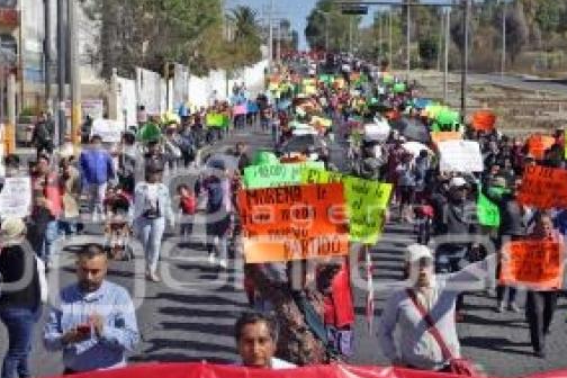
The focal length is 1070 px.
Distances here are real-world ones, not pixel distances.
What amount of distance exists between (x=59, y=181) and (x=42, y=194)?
241cm

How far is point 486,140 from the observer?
25370 mm

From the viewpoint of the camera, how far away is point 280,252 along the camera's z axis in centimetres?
768

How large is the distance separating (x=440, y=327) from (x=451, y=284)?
395mm

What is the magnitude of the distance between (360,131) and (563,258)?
76.9ft

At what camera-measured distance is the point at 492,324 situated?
37.1ft

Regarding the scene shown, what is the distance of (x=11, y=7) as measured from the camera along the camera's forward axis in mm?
58471

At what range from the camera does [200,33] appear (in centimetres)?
5679

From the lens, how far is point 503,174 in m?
13.6

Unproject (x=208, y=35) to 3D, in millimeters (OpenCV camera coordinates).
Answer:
(-4221, -8655, 60555)

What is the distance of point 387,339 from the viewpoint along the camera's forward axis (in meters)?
6.34

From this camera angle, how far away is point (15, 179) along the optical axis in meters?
12.1

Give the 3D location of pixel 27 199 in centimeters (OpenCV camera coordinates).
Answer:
(-288, 12, 1203)

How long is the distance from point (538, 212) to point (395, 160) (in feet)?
32.0

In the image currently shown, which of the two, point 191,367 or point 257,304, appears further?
point 257,304

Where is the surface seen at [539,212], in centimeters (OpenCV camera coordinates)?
(259, 23, 1080)

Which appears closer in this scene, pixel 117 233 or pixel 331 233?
pixel 331 233

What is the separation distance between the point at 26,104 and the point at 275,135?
14168 mm

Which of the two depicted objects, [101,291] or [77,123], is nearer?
[101,291]

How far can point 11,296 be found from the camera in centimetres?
781

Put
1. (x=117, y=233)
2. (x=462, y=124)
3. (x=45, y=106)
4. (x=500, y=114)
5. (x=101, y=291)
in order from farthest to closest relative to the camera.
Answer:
(x=500, y=114)
(x=45, y=106)
(x=462, y=124)
(x=117, y=233)
(x=101, y=291)

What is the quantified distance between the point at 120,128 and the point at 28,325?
66.2ft

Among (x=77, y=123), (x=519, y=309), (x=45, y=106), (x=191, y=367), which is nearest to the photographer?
(x=191, y=367)
